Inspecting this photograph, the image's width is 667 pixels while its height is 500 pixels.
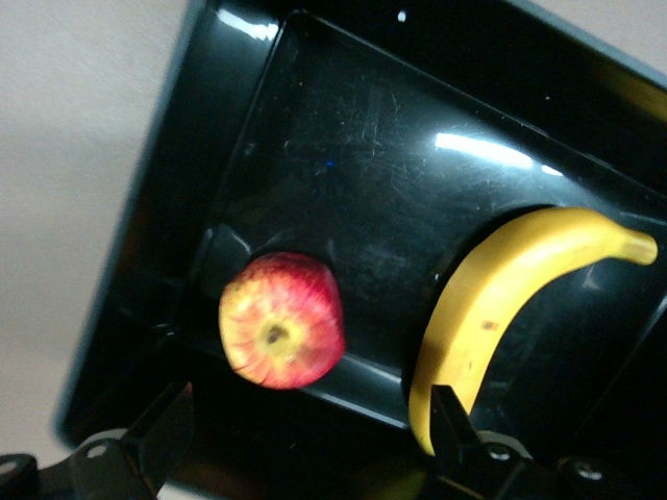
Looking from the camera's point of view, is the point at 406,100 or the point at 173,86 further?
the point at 406,100

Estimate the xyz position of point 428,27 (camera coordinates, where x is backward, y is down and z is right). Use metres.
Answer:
(-0.180, -0.102, 0.041)

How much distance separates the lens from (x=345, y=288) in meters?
0.27

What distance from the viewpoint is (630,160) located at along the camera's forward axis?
226 mm

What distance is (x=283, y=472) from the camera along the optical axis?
0.723 feet

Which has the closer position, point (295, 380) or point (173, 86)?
point (173, 86)

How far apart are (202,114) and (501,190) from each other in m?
0.18

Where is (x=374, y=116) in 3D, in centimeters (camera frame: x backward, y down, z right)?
(-23.9, -8.2, 2.2)

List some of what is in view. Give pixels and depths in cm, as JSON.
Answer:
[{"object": "apple", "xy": [282, 320], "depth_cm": 20.2}, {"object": "banana", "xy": [500, 302], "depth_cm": 22.7}]

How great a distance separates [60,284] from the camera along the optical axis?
0.875ft

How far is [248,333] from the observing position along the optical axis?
20.1cm

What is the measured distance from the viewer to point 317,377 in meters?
0.21

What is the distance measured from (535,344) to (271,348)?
0.608 feet

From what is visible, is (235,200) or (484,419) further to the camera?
(484,419)

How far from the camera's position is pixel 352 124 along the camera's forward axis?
240mm

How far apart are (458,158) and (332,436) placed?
0.19 metres

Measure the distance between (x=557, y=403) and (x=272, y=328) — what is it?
0.726 feet

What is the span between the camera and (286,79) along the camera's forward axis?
233mm
